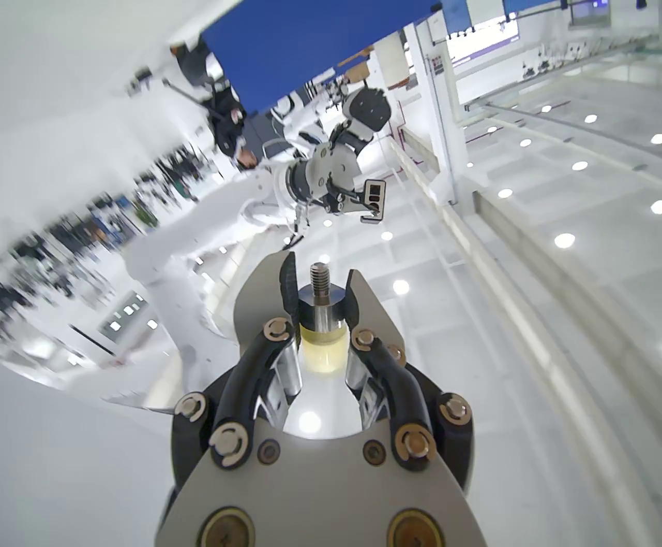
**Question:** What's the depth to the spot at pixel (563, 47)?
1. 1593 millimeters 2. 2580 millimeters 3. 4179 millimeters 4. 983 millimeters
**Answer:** 3.

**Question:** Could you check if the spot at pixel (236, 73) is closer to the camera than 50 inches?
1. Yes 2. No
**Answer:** 1.

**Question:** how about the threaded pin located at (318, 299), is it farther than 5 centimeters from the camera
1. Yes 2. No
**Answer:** 1.

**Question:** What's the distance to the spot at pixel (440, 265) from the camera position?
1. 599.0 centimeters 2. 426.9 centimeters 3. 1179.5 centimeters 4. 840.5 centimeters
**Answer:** 1.

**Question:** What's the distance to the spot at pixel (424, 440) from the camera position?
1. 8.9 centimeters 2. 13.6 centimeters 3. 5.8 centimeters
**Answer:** 3.

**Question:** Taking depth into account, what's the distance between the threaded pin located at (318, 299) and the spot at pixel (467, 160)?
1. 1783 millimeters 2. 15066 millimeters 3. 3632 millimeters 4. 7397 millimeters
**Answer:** 4.

